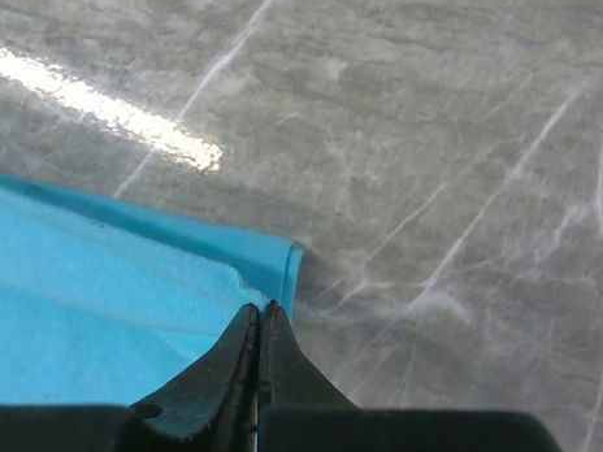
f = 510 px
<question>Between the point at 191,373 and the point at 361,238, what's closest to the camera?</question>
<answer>point at 191,373</answer>
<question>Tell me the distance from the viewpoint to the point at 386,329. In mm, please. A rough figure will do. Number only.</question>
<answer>201</answer>
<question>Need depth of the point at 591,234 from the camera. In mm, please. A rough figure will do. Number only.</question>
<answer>197</answer>
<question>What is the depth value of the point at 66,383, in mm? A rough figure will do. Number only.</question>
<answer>210</answer>
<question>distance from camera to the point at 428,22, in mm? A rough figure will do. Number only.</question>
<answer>196</answer>
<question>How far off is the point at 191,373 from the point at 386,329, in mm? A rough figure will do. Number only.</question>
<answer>123</answer>
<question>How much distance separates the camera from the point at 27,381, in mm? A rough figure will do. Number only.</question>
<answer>211</answer>
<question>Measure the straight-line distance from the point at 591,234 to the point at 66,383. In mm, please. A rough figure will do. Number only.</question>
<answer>220</answer>
